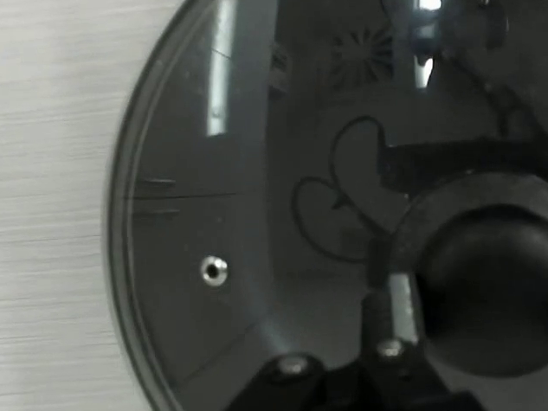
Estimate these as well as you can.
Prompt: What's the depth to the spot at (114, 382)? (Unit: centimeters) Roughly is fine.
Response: I'd say 37 cm.

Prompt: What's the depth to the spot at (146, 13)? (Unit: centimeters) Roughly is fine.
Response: I'd say 35 cm.

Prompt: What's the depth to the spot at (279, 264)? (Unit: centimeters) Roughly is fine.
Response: I'd say 22 cm.

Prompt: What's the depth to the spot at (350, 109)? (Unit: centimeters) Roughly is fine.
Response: I'd say 21 cm.

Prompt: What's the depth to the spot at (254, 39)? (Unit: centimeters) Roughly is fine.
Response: I'd say 21 cm.

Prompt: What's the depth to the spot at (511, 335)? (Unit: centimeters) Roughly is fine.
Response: I'd say 15 cm.

